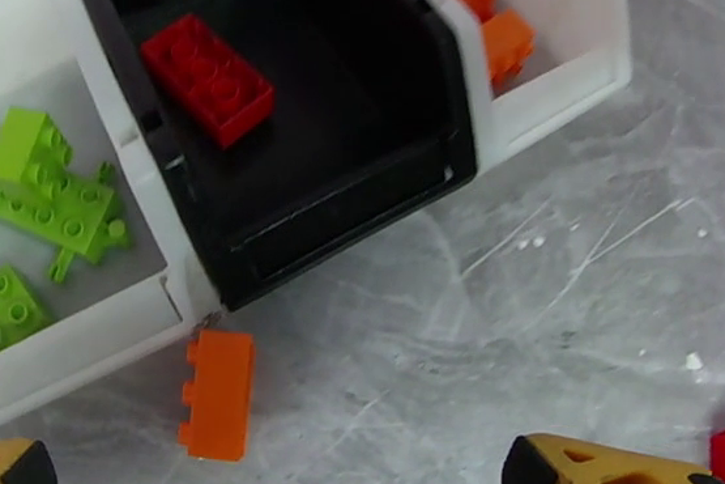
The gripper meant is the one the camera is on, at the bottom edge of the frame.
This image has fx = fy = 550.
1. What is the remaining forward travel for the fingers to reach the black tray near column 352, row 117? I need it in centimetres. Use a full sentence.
Along the tool axis, the black tray near column 352, row 117 sits beyond the tool tip by 19.8 cm.
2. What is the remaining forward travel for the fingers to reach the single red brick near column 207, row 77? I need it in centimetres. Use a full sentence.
Along the tool axis, the single red brick near column 207, row 77 sits beyond the tool tip by 19.5 cm.
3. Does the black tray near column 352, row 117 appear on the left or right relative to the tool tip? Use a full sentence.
The black tray near column 352, row 117 is positioned to the gripper's right.
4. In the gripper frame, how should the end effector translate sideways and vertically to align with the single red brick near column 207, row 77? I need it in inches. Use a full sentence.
It's 1.4 in to the left and 0.8 in up in the gripper's frame.
